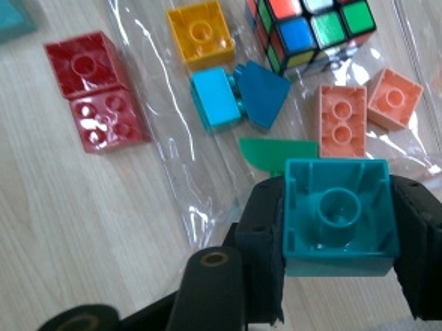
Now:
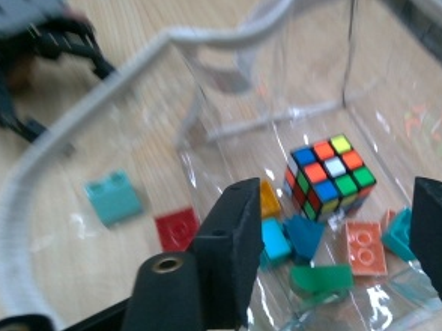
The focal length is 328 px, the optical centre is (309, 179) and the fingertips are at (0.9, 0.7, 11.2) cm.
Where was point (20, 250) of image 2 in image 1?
out of view
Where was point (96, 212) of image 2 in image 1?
out of view
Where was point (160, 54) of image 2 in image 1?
out of view
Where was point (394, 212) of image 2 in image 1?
[391, 73]
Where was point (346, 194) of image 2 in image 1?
[326, 45]
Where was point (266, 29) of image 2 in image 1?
out of view
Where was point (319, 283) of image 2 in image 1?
[275, 162]
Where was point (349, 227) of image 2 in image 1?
[324, 93]
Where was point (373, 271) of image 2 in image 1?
[349, 152]
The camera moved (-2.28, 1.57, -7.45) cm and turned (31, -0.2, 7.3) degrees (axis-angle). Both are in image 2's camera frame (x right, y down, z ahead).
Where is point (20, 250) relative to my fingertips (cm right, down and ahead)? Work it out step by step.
Match in image 1: out of view, so can't triangulate
Depth ≈ 13.2 cm
Right of the camera = (x - centre x) · depth / focal length = (20 - 309) · 13.2 / 328 = -11.6 cm
Down from the camera = (y - centre y) · depth / focal length = (250 - 179) · 13.2 / 328 = 2.9 cm
Offset = (right, down, depth) - fingertips = (-11.6, 2.9, 13.2) - (0.9, 0.7, 11.2) = (-12.5, 2.2, 2.0) cm
Between the fingers? no
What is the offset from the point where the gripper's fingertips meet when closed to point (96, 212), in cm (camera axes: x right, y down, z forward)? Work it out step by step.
Match in image 1: out of view, so can't triangulate
Depth ≈ 26.1 cm
Right of the camera = (x - centre x) · depth / focal length = (96 - 309) · 26.1 / 328 = -16.9 cm
Down from the camera = (y - centre y) · depth / focal length = (212 - 179) · 26.1 / 328 = 2.6 cm
Offset = (right, down, depth) - fingertips = (-16.9, 2.6, 26.1) - (0.9, 0.7, 11.2) = (-17.8, 1.9, 14.9) cm
Between the fingers? no
